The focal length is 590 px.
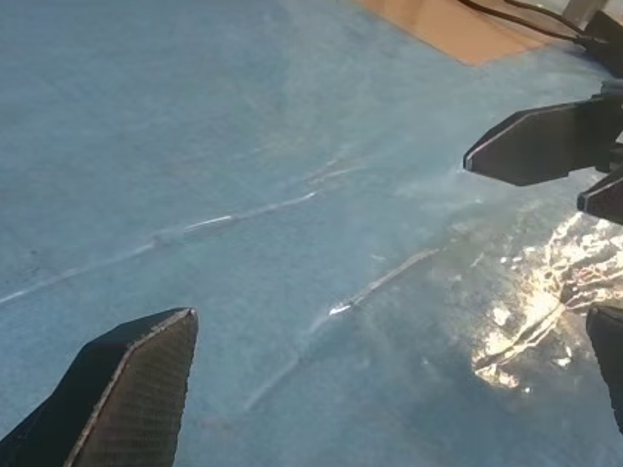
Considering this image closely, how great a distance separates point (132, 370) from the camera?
0.076 metres

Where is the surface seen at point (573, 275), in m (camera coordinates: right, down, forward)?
(0.139, 0.023, 0.302)

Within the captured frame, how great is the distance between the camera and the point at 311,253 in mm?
255

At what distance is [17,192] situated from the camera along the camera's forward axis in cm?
23.2

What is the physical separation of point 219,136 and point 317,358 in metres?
0.153

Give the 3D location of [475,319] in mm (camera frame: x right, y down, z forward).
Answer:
(72, 38, 249)

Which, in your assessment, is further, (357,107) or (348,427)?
(357,107)

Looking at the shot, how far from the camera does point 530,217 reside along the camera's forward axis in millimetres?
343

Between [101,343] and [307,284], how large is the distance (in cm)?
16.0

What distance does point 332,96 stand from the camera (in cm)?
40.0

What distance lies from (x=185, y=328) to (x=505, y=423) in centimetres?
15.2

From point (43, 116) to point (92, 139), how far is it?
27 mm

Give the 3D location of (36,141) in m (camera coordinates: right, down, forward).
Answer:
(-0.122, -0.041, 0.263)

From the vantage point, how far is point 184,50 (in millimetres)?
388

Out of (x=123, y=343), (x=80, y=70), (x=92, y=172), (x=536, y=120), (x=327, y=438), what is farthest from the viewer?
(x=80, y=70)

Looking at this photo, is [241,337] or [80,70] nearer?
[241,337]

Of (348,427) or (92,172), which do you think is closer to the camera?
(348,427)

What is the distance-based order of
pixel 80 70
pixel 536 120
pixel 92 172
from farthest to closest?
pixel 80 70 → pixel 92 172 → pixel 536 120

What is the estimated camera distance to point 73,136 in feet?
0.900

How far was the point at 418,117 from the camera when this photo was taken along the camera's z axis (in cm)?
41.6

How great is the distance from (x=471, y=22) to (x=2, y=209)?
60.3cm

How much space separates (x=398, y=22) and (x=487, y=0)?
10.74 inches

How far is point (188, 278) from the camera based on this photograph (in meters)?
0.220
